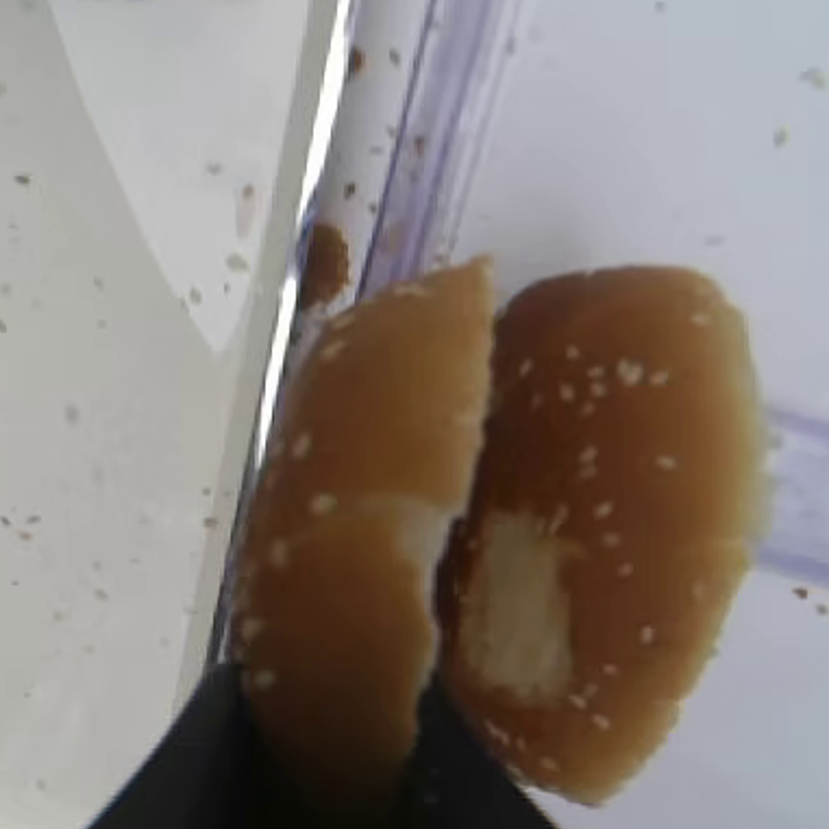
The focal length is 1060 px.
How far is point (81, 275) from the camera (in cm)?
22.7
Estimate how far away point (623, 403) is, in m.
0.151
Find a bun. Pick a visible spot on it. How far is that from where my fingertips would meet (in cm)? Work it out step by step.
Where the fingertips would meet: at (323, 750), depth ≈ 11.9 cm
Bun: at (597, 560), depth ≈ 15.1 cm
Ahead = object depth − fingertip depth = 15.1 − 11.9 = 3.2 cm
Right of the fingertips ≈ 3.9 cm
Down from the fingertips ≈ -1.8 cm
Distance = √(ahead² + right² + down²) = √(3.2² + 3.9² + (-1.8)²) = 5.4 cm
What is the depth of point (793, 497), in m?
0.228
